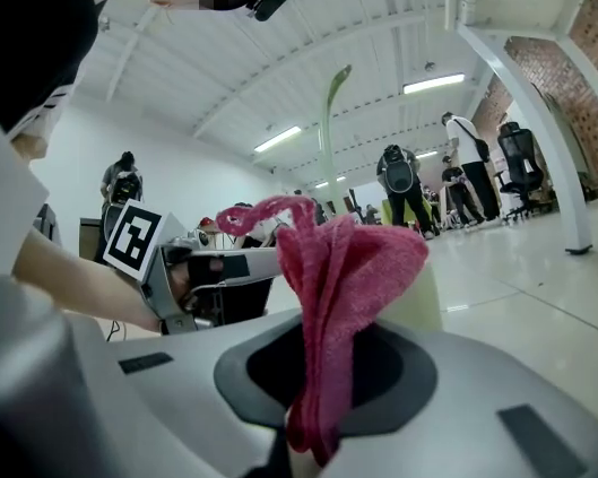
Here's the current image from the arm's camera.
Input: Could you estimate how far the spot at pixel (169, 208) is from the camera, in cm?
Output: Around 261.3 cm
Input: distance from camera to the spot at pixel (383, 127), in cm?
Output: Around 347.8 cm
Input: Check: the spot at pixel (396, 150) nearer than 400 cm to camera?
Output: Yes
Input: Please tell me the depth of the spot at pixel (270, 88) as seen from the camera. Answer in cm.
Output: Around 234.3 cm
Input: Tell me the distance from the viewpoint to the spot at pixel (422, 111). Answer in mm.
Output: Around 2740 mm
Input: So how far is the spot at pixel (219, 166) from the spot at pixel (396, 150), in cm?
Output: Around 362.4 cm
